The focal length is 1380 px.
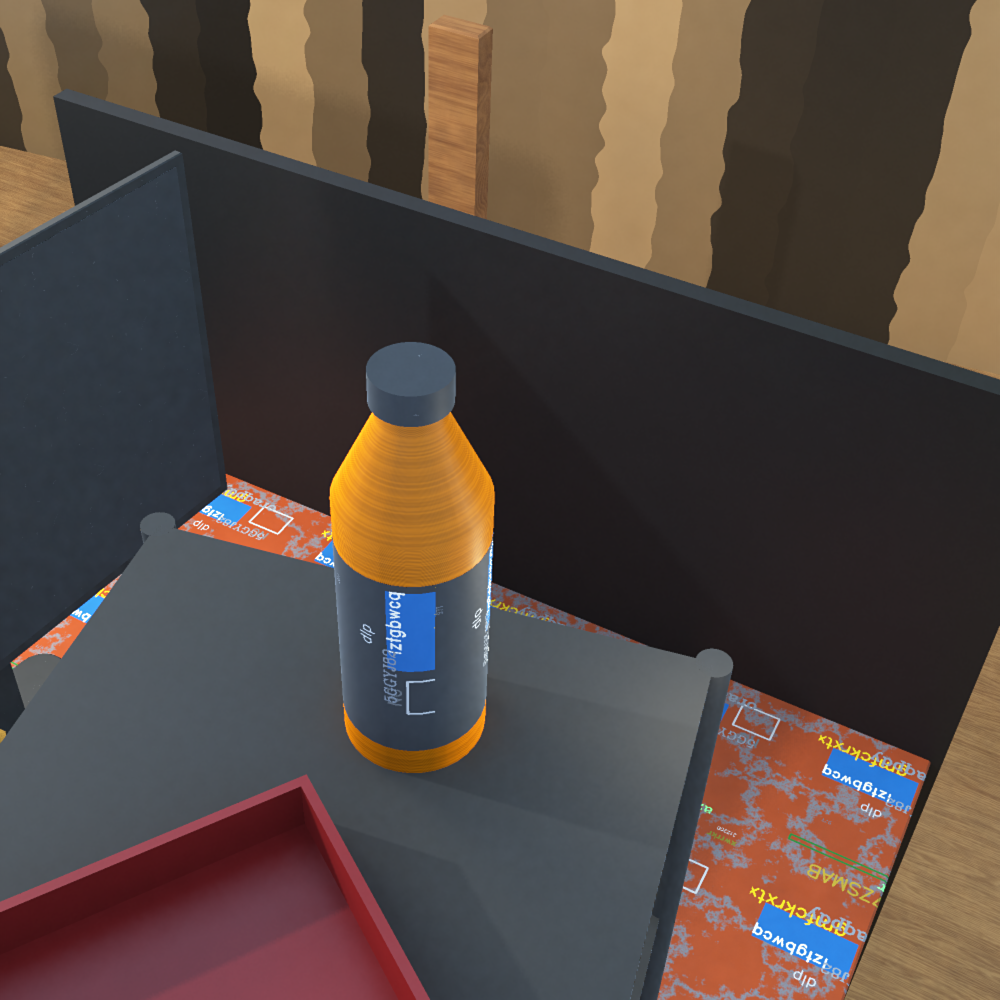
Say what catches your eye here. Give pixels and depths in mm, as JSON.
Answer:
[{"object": "bottle", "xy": [412, 568], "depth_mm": 484}]

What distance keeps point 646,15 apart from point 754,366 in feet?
6.705

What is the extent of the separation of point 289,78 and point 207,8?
25.1cm

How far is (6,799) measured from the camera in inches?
21.62

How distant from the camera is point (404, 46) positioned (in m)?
3.223

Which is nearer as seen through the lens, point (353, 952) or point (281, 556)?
point (353, 952)

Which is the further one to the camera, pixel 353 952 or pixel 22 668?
pixel 22 668

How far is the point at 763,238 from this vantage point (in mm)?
3219

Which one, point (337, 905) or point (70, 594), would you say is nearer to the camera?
point (337, 905)

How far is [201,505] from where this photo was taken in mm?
1377

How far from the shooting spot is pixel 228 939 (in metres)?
0.505

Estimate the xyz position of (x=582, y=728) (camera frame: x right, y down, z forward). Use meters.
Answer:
(0.035, 0.097, 0.585)

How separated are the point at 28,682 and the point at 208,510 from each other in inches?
11.65

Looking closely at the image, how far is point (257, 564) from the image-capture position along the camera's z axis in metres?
0.649

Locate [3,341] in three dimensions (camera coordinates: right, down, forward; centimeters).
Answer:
(-38.3, -12.2, 106.5)

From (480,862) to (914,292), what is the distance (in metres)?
2.875

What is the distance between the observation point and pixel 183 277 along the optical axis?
3.979 ft

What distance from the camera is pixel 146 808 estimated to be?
1.799 ft
